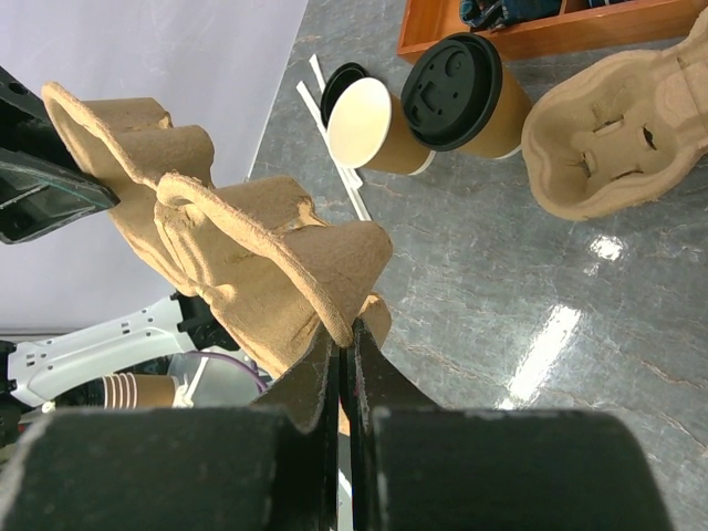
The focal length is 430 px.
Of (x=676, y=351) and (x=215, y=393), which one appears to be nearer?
(x=676, y=351)

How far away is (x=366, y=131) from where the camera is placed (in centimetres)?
41.3

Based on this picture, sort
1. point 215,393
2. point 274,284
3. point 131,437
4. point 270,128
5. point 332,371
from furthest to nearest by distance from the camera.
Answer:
point 215,393, point 270,128, point 274,284, point 332,371, point 131,437

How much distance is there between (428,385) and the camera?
0.445m

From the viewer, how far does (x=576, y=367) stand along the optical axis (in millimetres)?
342

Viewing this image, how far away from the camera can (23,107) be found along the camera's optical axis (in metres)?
0.240

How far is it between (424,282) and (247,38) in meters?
0.544

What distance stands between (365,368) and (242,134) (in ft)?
2.574

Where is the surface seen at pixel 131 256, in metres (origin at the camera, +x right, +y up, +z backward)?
(-0.409, 0.019, -0.796)

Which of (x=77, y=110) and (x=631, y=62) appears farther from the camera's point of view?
(x=631, y=62)

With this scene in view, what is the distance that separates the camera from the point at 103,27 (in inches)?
23.94

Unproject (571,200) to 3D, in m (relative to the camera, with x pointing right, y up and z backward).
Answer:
(0.162, 0.049, -0.318)

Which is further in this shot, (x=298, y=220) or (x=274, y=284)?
(x=274, y=284)

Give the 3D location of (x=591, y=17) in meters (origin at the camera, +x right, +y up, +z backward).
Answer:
(0.174, 0.181, -0.310)

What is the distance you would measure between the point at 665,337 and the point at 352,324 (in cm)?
28.2

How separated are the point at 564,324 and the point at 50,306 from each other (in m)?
0.812

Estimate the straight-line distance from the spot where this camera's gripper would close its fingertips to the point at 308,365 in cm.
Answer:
5.2

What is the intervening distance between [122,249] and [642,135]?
787 millimetres

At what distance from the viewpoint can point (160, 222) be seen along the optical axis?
178mm

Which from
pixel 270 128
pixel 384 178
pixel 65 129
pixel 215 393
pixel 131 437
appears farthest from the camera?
pixel 215 393

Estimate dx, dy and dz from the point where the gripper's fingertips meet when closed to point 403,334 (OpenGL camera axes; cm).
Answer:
(5.8, -5.4, -32.7)

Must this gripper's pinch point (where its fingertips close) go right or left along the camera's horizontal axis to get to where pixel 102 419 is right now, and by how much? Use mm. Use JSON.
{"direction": "left", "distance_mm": 17}

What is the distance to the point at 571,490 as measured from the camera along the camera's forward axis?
30 millimetres

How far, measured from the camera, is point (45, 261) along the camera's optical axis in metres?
0.715

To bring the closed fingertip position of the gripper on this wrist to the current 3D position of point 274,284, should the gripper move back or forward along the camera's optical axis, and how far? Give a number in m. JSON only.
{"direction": "forward", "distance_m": 0.046}

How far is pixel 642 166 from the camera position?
31.2 cm

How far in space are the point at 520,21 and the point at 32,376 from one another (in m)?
0.602
